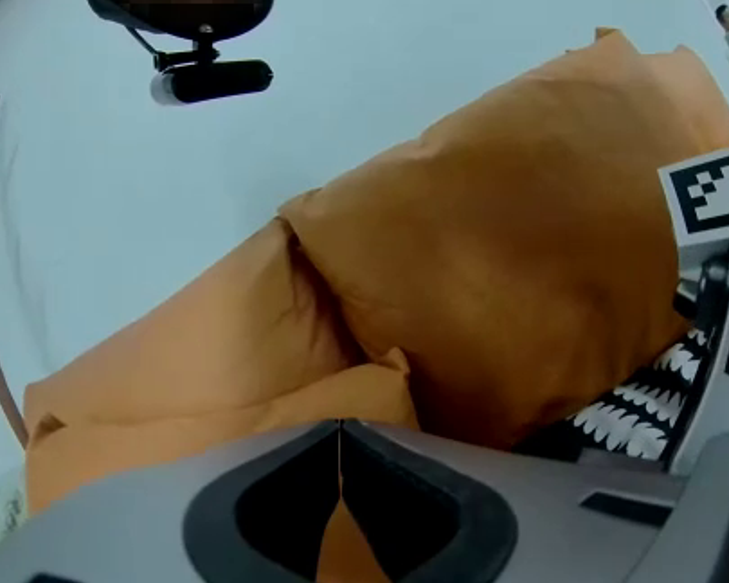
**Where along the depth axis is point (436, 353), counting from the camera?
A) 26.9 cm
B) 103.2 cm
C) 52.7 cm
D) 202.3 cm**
A

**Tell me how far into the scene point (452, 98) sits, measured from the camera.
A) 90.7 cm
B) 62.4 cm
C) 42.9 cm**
C

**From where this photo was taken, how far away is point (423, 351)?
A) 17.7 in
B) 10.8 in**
B

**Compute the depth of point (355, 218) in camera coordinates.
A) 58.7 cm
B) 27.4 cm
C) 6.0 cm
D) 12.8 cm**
B

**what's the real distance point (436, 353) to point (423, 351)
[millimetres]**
13 mm

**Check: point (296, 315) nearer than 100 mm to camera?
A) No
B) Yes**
A

